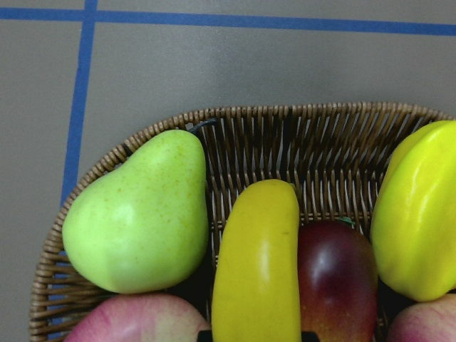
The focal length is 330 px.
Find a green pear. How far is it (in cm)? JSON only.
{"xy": [135, 233], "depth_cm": 15.1}
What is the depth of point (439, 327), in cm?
16.3
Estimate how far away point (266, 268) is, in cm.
13.5
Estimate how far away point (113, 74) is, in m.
0.25
